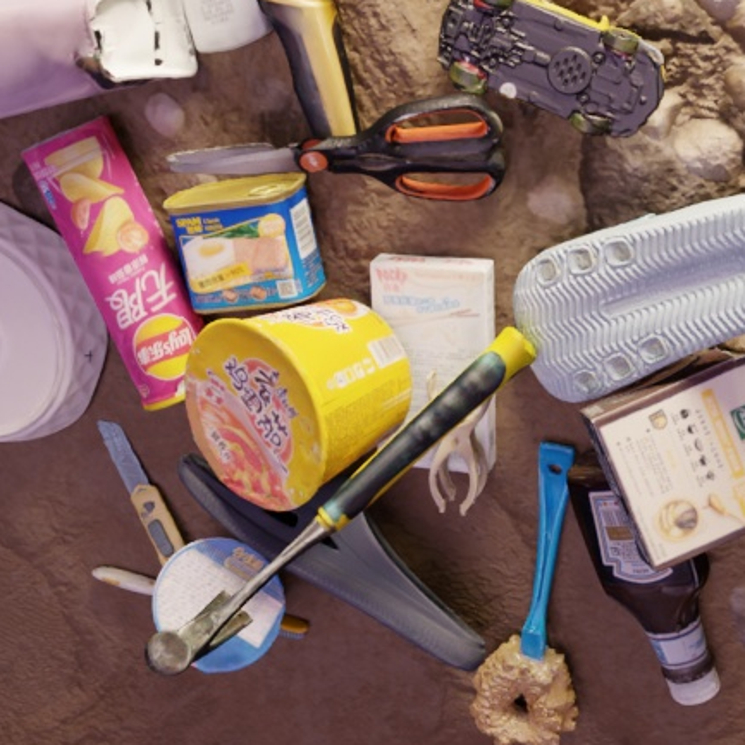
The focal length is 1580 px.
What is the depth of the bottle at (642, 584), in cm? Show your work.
Opposite edges: (577, 461), (721, 688)
Physical span across the view ≈ 19.0 cm
Span in the image = √((721 − 577)² + (688 − 461)²) = 269 px
Distance = focal length × physical span / span in the image = 1580 × 19.0 / 269 = 111.6 cm
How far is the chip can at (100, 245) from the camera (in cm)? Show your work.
Opposite edges: (54, 135), (184, 399)
Physical span across the view ≈ 21.7 cm
Span in the image = √((184 − 54)² + (399 − 135)²) = 294 px
Distance = focal length × physical span / span in the image = 1580 × 21.7 / 294 = 116.6 cm
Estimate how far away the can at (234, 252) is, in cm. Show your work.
Opposite edges: (179, 258), (315, 230)
Physical span across the view ≈ 9.9 cm
Span in the image = √((315 − 179)² + (258 − 230)²) = 139 px
Distance = focal length × physical span / span in the image = 1580 × 9.9 / 139 = 112.5 cm
